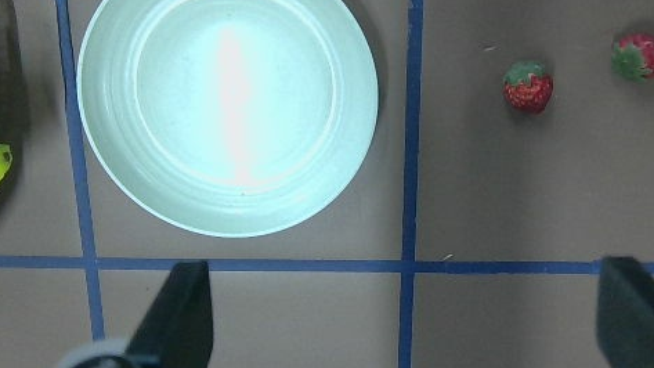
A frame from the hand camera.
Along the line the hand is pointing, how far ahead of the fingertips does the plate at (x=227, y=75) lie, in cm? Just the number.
28.7
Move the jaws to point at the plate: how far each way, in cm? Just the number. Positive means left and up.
10.6, 0.7
